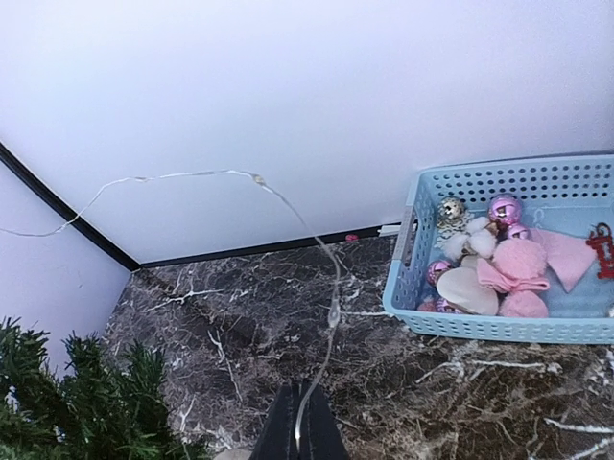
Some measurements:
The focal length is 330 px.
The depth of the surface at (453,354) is 330 mm.
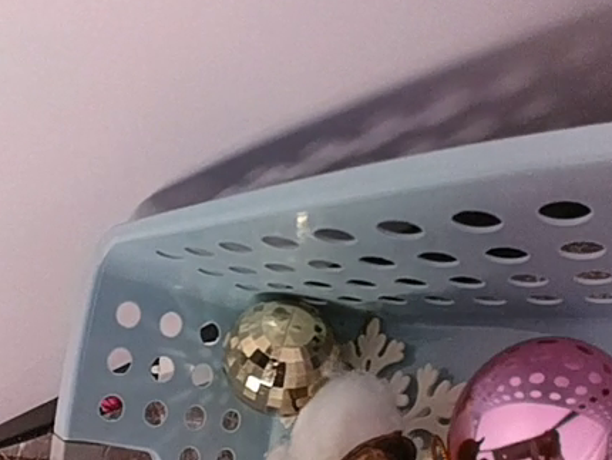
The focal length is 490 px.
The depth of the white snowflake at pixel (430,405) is 131 mm.
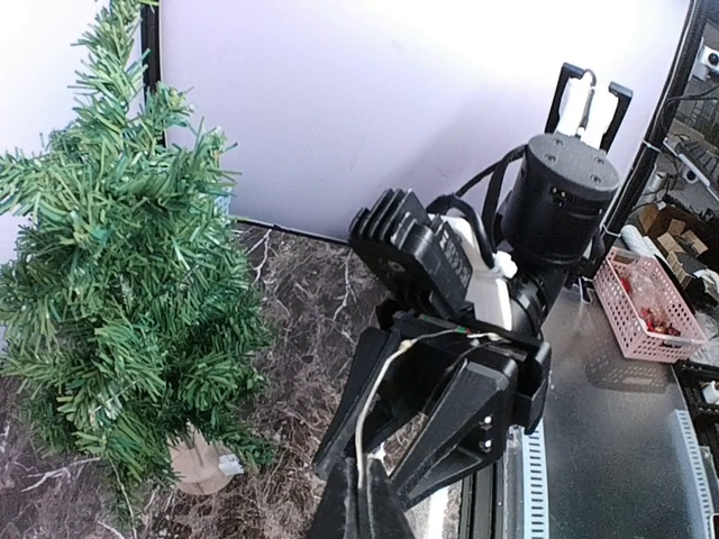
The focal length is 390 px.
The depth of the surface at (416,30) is 561 mm.
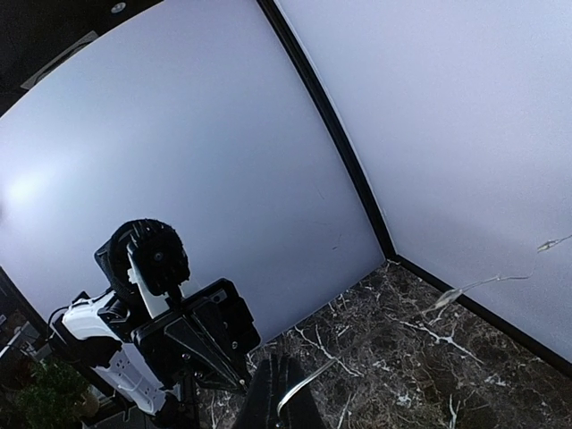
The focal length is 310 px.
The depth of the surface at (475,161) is 410 mm.
